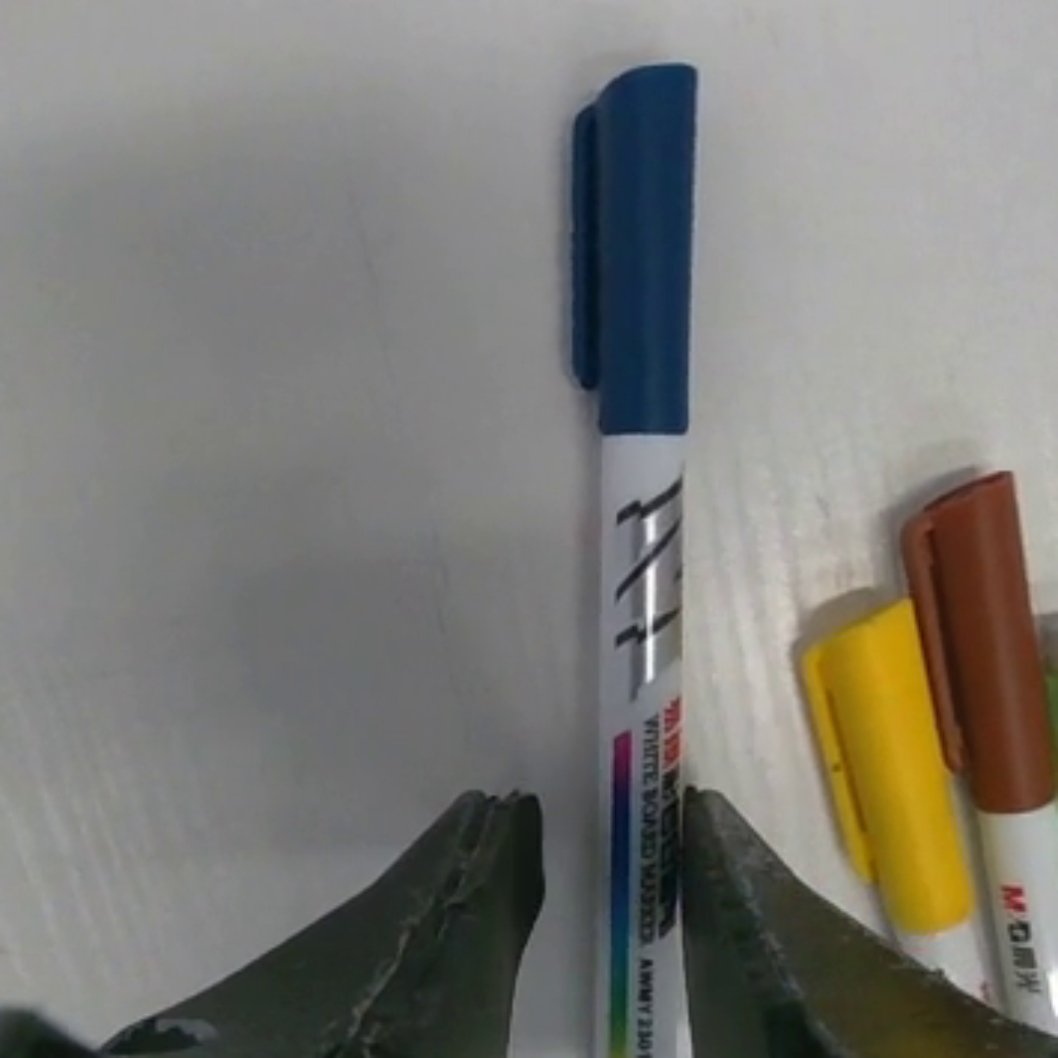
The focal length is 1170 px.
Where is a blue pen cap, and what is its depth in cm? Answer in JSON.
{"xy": [636, 138], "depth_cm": 12.9}
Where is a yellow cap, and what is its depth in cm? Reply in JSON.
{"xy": [868, 689], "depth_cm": 14.0}
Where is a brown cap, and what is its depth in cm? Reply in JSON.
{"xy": [967, 540], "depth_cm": 13.7}
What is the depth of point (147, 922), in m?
0.15
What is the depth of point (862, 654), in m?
0.14
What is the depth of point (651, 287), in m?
0.13
